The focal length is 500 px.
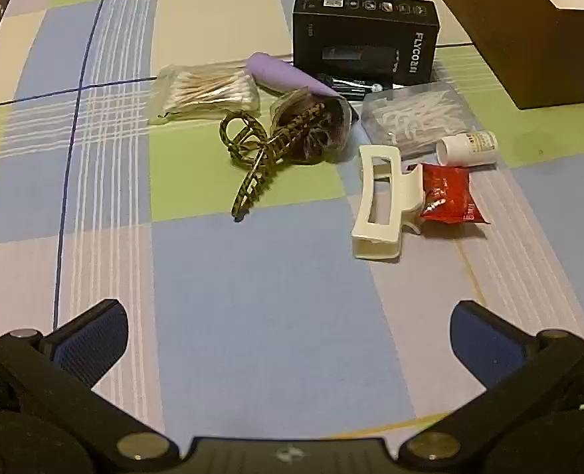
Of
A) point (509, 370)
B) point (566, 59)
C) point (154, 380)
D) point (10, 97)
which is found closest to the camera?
point (509, 370)

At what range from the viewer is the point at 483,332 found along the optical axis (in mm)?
116

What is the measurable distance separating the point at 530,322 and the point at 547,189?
0.13 meters

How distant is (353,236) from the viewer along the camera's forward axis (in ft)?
1.06

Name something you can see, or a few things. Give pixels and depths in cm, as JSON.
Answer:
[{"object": "tabletop", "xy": [232, 293], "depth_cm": 32.8}]

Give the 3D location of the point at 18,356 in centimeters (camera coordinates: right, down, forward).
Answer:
(-5.1, 2.4, 8.1)

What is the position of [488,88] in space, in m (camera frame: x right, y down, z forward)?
(0.194, -0.143, 0.446)

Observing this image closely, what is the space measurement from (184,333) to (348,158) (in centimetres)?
18.8

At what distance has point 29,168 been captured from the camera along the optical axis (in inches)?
14.98

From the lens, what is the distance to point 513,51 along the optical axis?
41.5 cm

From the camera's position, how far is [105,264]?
33.6cm

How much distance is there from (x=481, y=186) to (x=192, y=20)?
34.2 centimetres

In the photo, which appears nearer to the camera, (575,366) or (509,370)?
(575,366)

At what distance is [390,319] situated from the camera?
0.32 meters

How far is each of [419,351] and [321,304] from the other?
0.07 meters

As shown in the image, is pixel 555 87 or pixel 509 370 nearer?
pixel 509 370

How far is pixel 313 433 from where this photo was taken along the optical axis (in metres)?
0.28

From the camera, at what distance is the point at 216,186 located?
375mm
